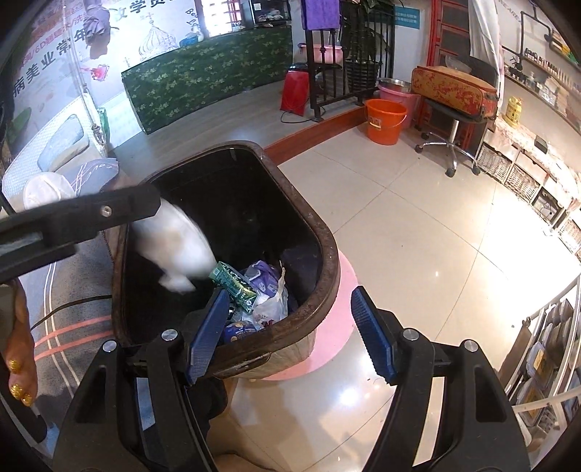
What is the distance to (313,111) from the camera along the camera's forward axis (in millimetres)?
1421

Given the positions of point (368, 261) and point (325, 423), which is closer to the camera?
point (325, 423)

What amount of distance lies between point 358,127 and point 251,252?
1491mm

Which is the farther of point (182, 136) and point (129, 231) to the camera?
point (182, 136)

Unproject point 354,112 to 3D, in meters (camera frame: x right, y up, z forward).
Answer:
(0.470, 0.920, 1.453)

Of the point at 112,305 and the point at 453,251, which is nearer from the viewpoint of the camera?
the point at 112,305

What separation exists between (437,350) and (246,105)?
2.09 meters

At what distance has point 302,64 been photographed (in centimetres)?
126.5

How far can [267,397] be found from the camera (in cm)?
53.6

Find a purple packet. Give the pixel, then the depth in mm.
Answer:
[263,278], 461 mm

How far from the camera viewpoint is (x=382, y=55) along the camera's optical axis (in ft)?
4.64

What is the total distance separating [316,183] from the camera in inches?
45.58

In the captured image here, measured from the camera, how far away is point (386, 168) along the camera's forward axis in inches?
47.20

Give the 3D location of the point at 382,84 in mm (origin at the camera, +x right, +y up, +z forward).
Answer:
(710, 1180, 1356)

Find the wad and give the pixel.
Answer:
(174, 240)

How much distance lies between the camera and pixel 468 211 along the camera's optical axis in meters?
0.94

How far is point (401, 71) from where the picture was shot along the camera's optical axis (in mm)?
1428

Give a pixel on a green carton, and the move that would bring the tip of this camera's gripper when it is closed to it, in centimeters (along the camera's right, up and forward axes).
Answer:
[234,281], offset (-11.7, -5.7, 30.6)

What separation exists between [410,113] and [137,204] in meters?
1.88

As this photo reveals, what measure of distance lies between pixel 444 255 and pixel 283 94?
148.2 cm
